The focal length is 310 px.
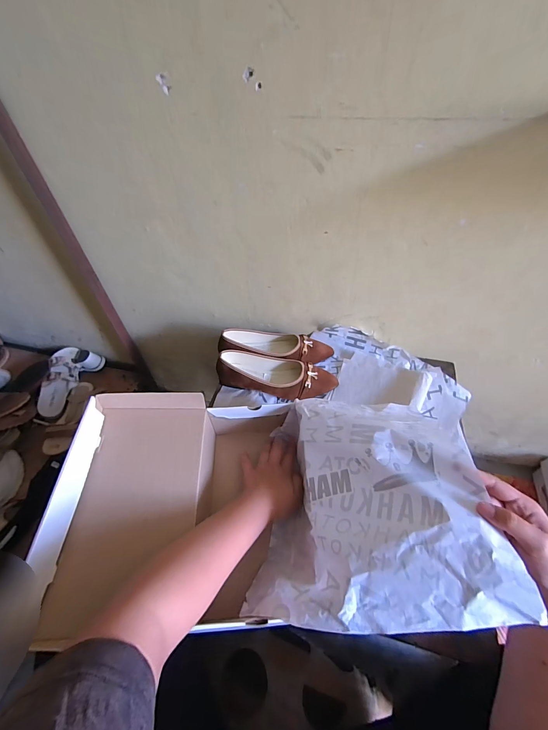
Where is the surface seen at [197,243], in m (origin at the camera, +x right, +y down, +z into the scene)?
(-0.154, -0.246, 0.622)

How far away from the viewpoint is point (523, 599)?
0.895 feet

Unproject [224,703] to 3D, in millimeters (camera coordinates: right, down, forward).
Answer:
(-69, 472, 430)

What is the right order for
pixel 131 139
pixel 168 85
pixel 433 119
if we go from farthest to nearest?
pixel 131 139, pixel 168 85, pixel 433 119

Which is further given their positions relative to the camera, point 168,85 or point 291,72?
point 168,85

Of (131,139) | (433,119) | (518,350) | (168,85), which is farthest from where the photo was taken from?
(518,350)

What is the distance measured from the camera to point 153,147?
1.673 ft

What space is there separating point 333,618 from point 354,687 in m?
0.284

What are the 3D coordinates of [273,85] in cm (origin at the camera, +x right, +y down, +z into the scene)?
(-0.1, -37.3, 41.2)

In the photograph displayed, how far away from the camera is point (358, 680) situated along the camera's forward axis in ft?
1.571

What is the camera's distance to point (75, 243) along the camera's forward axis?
0.685 meters

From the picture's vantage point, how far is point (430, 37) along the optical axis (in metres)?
0.340

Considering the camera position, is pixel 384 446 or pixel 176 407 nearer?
pixel 384 446

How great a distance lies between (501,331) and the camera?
1.928 feet

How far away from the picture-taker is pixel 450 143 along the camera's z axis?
40.0cm

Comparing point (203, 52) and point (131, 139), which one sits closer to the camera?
point (203, 52)

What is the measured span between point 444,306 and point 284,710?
676 millimetres

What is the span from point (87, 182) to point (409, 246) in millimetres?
602

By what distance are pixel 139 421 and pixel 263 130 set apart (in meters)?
0.479

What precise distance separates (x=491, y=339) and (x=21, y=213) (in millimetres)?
1048

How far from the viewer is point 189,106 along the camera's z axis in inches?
17.77

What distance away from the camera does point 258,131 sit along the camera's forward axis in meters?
0.455

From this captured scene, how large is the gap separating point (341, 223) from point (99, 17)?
1.385ft
